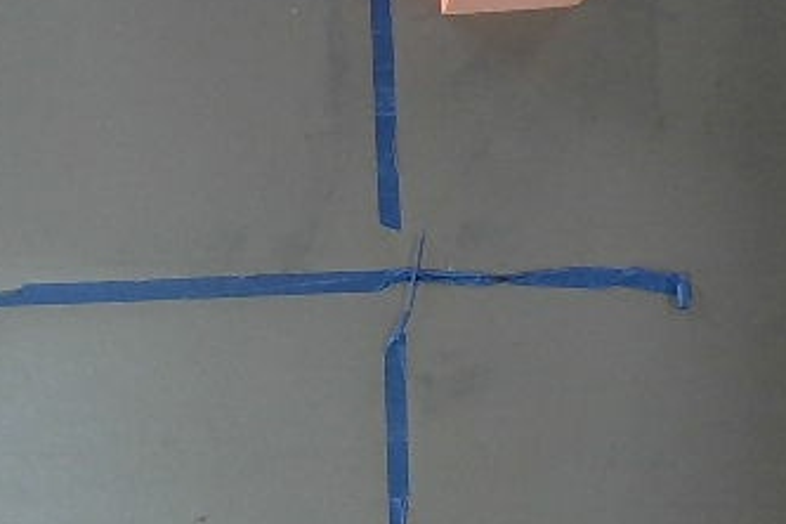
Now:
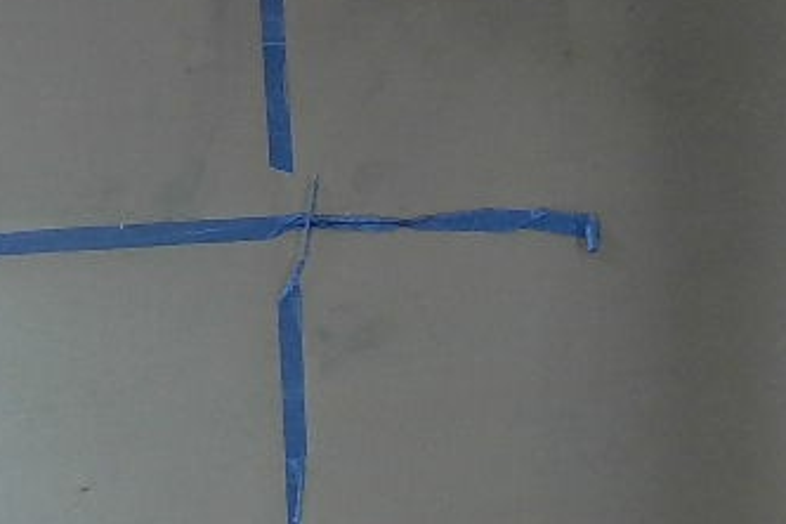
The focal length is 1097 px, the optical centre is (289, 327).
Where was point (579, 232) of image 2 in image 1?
[670, 290]
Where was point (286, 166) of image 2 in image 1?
[395, 224]
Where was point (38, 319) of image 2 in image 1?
[165, 361]
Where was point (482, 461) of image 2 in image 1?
[576, 504]
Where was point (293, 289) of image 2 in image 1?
[399, 337]
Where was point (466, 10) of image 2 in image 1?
[564, 84]
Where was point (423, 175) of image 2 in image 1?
[522, 235]
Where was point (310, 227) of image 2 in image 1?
[416, 281]
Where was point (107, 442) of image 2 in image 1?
[224, 475]
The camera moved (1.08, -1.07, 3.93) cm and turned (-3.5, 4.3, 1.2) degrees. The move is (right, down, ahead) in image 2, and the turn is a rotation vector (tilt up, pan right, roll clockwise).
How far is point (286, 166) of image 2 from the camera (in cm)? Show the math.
In image 1: (395, 224)
Lens distortion: small
Corrected for the turn = (395, 224) rotated by (3.5, -4.3, -1.2) degrees = (310, 155)
Disparity in x = 310 − 286 = 24 px
Pixels from centre = 310 − 289 = 21 px
Depth = (focal length × move right − pixels from centre × move ahead) / disparity = (1097 × 1.08 − 21 × 3.93) / 24 = (1184.76 − 82.53) / 24 = 1102.23 / 24 = 45.9 cm
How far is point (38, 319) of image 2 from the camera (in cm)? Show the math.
In image 1: (165, 361)
Lens distortion: small
Corrected for the turn = (165, 361) rotated by (3.5, -4.3, -1.2) degrees = (81, 297)
Disparity in x = 81 − 38 = 43 px
Pixels from centre = 81 − 289 = -208 px
Depth = (focal length × move right − pixels from centre × move ahead) / disparity = (1097 × 1.08 − (-208) × 3.93) / 43 = (1184.76 − (-817.44)) / 43 = 2002.2 / 43 = 46.6 cm
